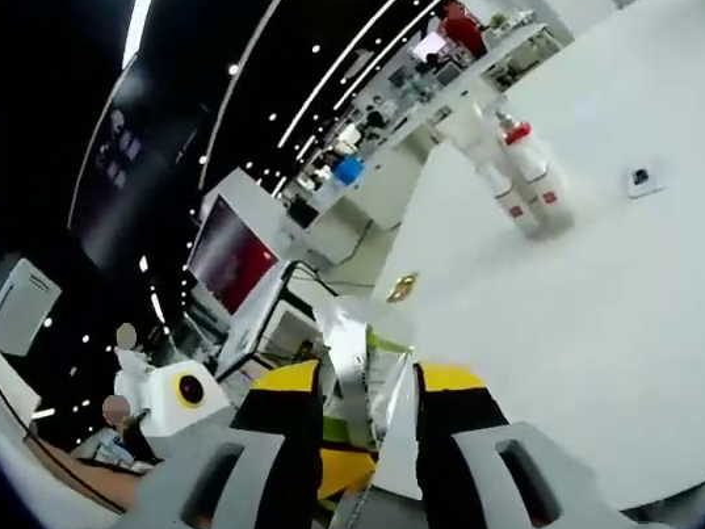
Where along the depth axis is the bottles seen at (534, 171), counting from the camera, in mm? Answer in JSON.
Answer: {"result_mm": 233}
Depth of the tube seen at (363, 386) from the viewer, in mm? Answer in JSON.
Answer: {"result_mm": 99}
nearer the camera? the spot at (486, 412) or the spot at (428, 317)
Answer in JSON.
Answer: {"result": "spot at (486, 412)"}
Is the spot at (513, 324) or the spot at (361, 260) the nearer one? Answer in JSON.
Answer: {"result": "spot at (513, 324)"}
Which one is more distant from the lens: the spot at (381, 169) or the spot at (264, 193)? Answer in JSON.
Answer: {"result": "spot at (264, 193)"}
